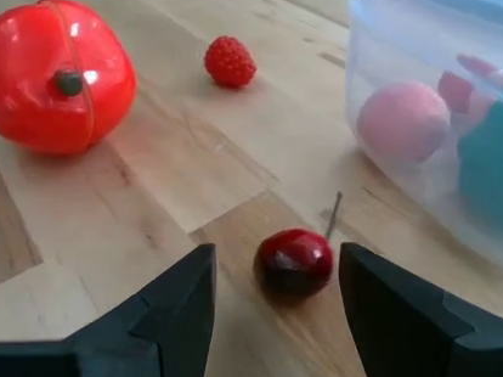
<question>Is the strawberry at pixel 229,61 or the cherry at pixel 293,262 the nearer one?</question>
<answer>the cherry</answer>
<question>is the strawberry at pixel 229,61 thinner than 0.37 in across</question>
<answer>no</answer>
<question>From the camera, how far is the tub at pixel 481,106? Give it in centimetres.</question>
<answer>10.1 cm</answer>
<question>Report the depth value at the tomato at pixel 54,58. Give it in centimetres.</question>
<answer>13.7 cm</answer>
